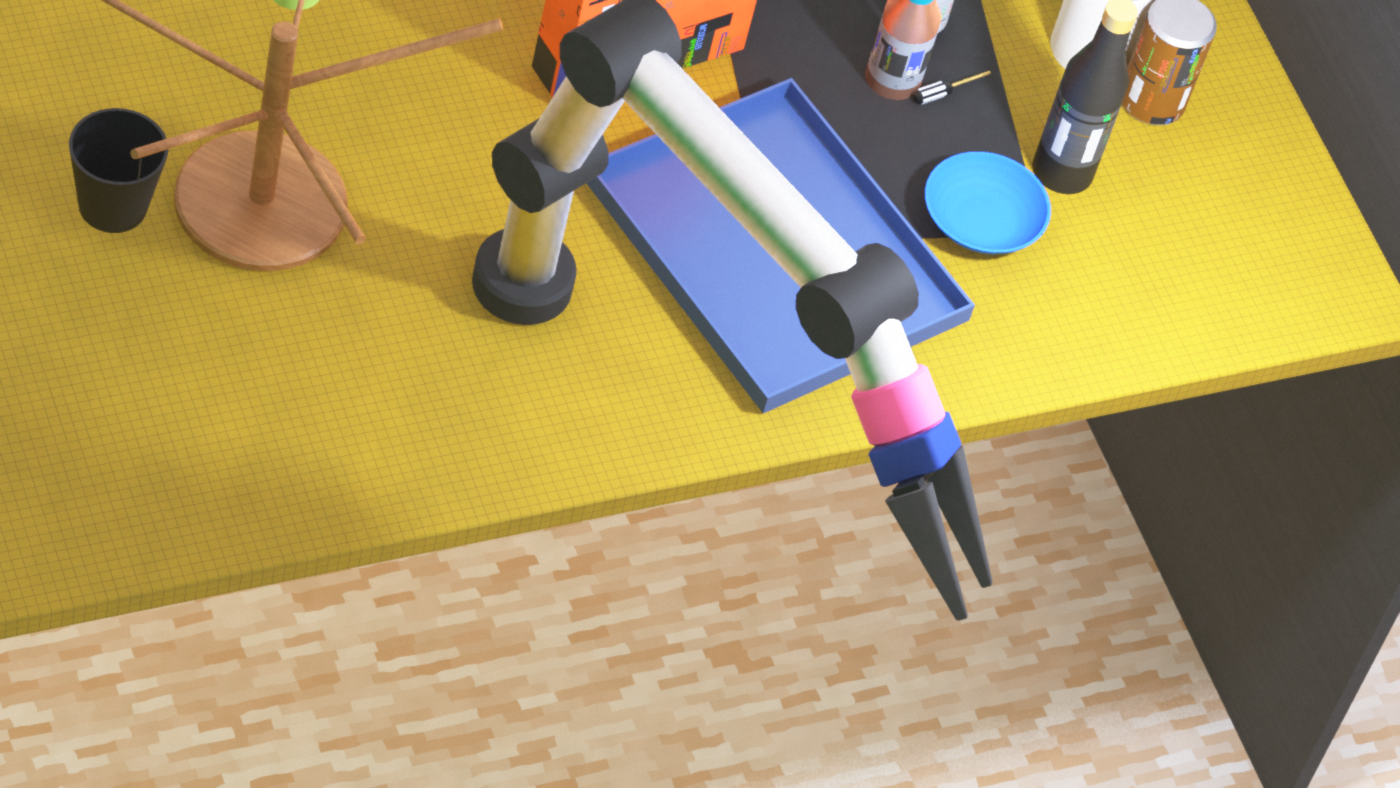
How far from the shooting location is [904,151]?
4.218 m

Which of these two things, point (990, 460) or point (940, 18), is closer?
point (940, 18)

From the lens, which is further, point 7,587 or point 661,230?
point 661,230

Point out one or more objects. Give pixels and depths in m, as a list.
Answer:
- bowl (987,202): 4.192 m
- screwdriver (940,89): 4.253 m

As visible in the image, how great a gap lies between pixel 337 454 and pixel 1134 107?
0.883 meters

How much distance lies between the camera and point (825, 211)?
163.55 inches

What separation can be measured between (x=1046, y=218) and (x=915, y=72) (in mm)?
195

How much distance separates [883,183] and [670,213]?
0.696ft

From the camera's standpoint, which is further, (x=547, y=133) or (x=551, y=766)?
(x=551, y=766)

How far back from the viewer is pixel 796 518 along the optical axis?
5.078 m

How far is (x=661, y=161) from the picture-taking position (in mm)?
4157

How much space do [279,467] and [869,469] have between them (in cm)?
136.9

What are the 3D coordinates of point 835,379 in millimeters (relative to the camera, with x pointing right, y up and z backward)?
(122, 13, -4040)

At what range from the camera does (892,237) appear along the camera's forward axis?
13.612 feet

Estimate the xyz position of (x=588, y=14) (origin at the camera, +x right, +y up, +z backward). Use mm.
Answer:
(-101, 345, -4078)

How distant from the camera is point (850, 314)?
143.89 inches

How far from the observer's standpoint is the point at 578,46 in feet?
12.161

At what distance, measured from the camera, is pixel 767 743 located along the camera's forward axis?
489.2 cm
